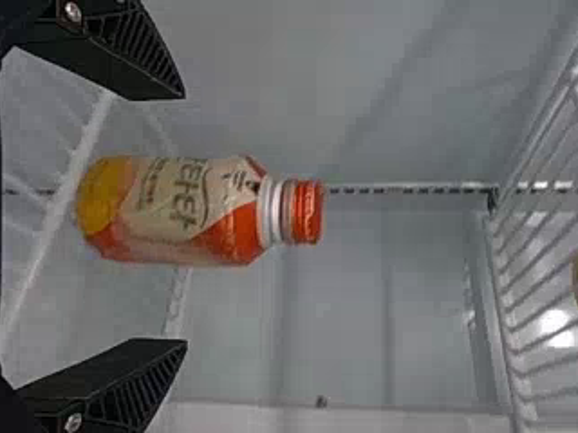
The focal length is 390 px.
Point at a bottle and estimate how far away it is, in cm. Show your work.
Position in the image: (183, 211)
Edge pixels: (76, 211), (320, 211)
Span in the image = 320 − 76 = 244 px
Physical span ≈ 12.9 cm
Depth = focal length × physical span / span in the image = 390 × 12.9 / 244 = 20.6 cm
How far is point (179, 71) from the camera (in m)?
0.258
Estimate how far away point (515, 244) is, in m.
0.355
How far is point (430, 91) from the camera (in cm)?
26.5
